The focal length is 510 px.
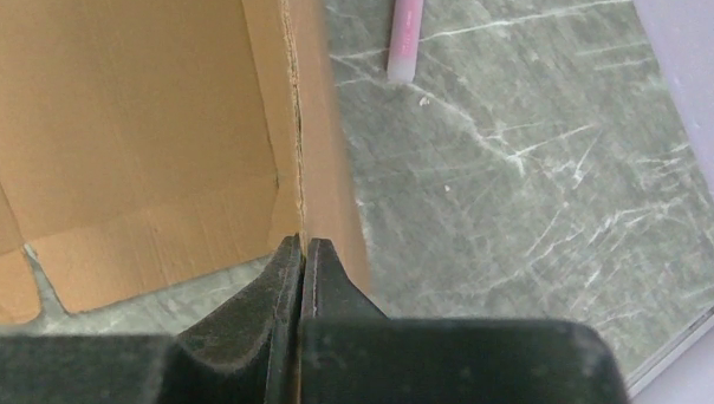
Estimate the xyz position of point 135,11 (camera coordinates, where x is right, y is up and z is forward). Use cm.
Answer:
(-15.0, 12.9, 33.3)

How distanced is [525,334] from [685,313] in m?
0.622

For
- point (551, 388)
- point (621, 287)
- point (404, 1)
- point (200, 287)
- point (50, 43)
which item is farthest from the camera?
point (621, 287)

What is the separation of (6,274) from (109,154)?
0.105 m

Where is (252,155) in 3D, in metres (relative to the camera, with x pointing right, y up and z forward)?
(-0.077, 0.035, 0.374)

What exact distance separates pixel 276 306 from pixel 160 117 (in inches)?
11.65

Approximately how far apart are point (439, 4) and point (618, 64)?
0.660 feet

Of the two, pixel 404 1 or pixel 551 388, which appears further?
pixel 404 1

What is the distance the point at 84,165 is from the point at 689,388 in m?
0.612

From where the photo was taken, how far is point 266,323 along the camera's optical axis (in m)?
0.083

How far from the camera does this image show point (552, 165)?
0.485 meters

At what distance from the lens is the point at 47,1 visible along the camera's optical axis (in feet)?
1.036

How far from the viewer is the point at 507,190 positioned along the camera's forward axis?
46.9cm

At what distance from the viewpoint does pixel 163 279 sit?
0.365m

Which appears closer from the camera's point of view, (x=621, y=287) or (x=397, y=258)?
(x=397, y=258)

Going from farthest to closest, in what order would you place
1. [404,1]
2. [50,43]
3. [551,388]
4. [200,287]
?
[404,1] > [200,287] > [50,43] > [551,388]

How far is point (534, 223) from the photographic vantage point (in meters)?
0.481

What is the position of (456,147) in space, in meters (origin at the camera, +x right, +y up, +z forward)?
(0.086, 0.048, 0.450)

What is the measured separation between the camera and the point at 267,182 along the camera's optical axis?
1.250 ft

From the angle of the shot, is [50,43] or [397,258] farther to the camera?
[397,258]

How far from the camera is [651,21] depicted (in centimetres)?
51.5

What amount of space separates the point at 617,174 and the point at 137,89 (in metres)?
0.443

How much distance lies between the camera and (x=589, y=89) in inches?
19.55
